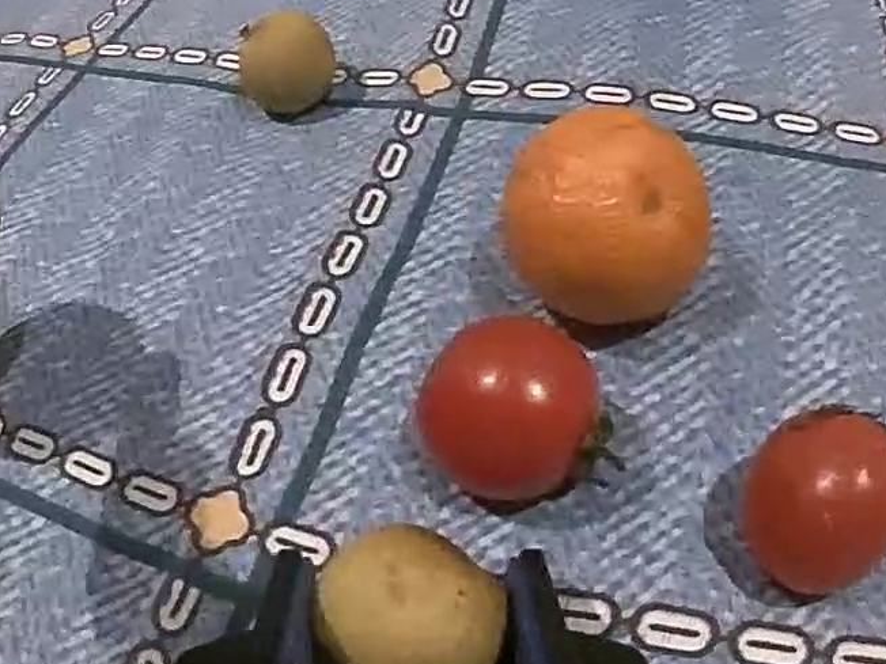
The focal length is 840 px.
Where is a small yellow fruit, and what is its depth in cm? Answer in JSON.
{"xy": [287, 57], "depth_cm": 20.5}
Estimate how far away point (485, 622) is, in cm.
10.9
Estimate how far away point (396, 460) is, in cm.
14.6
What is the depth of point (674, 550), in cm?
12.8
